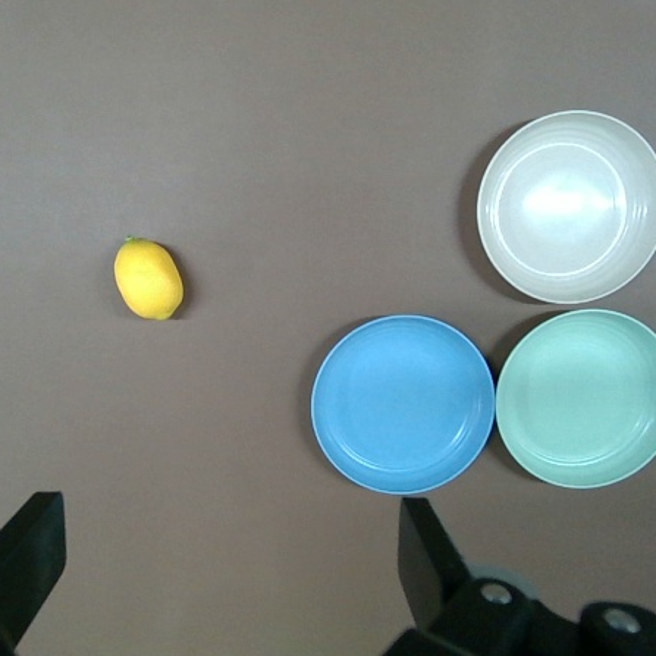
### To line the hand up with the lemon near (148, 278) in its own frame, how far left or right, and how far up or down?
Aligning the claw with the lemon near (148, 278) in the tool frame takes 10.7 centimetres to the left and 5.9 centimetres up.

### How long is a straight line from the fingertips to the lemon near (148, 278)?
Right now, the lemon near (148, 278) is 41.3 centimetres from the gripper tips.

